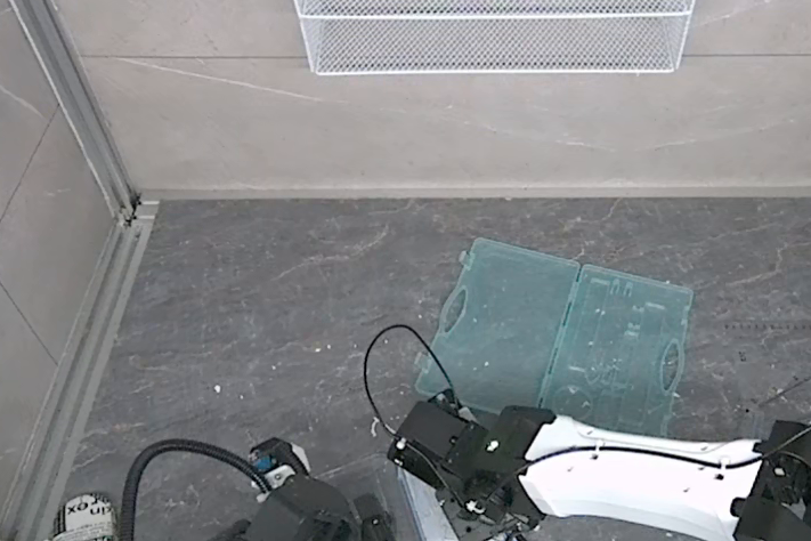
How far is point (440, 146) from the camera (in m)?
1.200
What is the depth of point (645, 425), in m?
0.991
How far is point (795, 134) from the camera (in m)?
1.196
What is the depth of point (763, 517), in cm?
49.6
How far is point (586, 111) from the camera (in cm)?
115.9
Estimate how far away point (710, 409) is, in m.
1.010
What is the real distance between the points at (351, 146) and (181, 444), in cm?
60.8
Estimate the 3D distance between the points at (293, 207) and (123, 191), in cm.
25.8
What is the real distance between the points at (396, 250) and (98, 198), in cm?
45.5
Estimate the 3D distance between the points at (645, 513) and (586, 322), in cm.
51.9
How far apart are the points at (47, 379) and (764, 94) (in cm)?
103.5
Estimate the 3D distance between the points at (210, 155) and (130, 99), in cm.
13.1
